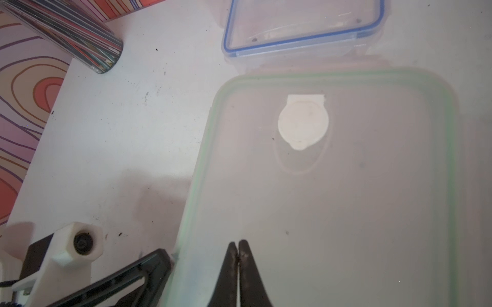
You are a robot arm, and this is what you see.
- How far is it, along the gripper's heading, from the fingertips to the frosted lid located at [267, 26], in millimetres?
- About 209 millimetres
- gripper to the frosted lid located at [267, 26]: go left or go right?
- Right
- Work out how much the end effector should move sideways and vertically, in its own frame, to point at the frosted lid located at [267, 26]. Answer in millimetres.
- 36 millimetres to the right / 126 millimetres up
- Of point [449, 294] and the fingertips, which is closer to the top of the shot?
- The fingertips
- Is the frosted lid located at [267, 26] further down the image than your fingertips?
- No
